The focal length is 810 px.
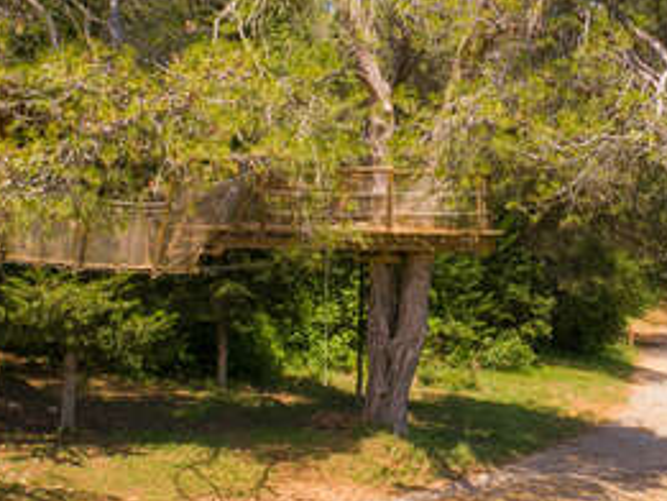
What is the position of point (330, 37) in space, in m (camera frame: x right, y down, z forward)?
(-0.08, -3.99, 14.88)

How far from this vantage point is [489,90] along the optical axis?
13042 millimetres

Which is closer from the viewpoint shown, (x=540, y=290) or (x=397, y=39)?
(x=397, y=39)

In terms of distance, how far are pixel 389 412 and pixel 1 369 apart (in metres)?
10.5

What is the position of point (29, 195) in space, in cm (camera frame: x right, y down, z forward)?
(-346, -63, 887)

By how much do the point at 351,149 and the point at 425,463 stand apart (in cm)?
691

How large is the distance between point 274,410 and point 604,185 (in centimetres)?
918

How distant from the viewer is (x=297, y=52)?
40.8 ft

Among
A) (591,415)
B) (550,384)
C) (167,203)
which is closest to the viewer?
(167,203)

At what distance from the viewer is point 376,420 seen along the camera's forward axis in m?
16.8

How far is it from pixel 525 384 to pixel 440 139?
14197mm

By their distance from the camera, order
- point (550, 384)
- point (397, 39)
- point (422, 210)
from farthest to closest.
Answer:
point (550, 384) > point (397, 39) > point (422, 210)

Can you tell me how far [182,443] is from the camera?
15.6 m

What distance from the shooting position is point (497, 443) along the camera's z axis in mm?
17622

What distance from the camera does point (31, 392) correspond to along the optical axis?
18.7 m

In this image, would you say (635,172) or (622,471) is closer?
(635,172)

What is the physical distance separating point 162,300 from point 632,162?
980 cm

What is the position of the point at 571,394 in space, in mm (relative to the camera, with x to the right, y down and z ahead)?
(6628, 4006, 24356)

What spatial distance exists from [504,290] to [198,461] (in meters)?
15.9

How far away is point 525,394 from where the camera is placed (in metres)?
23.8

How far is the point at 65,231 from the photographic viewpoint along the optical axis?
12.0 meters

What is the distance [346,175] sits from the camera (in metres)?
13.7

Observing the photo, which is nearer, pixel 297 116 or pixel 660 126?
pixel 297 116
